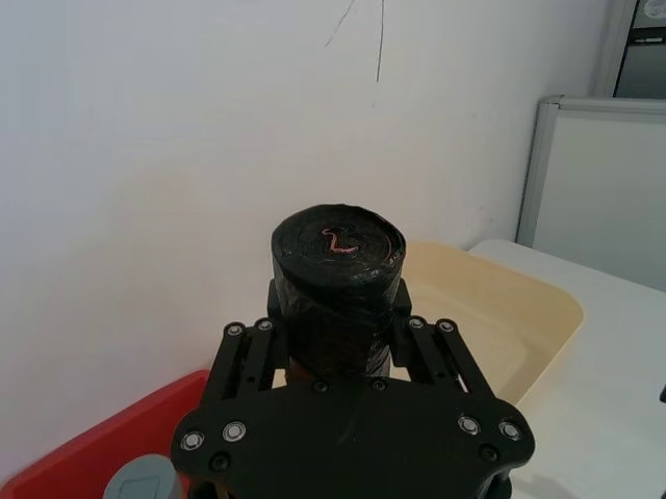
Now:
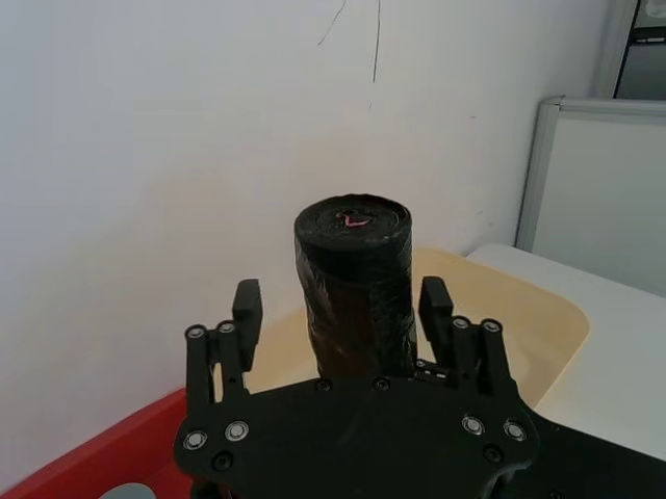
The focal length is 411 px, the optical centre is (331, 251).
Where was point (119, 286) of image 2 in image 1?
[138, 272]
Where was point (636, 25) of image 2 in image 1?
[635, 25]
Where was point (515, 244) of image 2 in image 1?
[516, 240]
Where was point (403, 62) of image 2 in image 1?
[405, 63]
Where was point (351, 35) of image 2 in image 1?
[355, 37]
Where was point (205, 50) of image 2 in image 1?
[220, 52]
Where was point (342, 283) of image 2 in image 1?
moved
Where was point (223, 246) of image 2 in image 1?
[234, 237]
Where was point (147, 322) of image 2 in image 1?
[163, 308]
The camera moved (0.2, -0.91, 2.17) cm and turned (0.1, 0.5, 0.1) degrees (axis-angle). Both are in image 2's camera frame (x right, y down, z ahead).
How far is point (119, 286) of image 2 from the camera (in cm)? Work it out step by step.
Same point in image 1: (138, 272)
Lens distortion: small
Corrected for the turn = (138, 272) rotated by (-0.1, -0.5, -0.1) degrees = (134, 273)
Parallax in x = 134 - 119 = 15 px
Pixels from centre = 134 - 331 = -197 px
Depth = (focal length * move right - pixels from centre * move ahead) / parallax = (411 * 0.2 - (-197) * 2.17) / 15 = (82.2 - (-427.49)) / 15 = 509.69 / 15 = 34.0 cm
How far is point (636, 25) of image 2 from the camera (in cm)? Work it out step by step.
Same point in image 1: (635, 25)
Lens distortion: small
Corrected for the turn = (635, 25) rotated by (-0.1, -0.5, -0.1) degrees = (629, 27)
Parallax in x = 629 - 636 = -7 px, too small to triangulate
Depth: about 84.0 cm
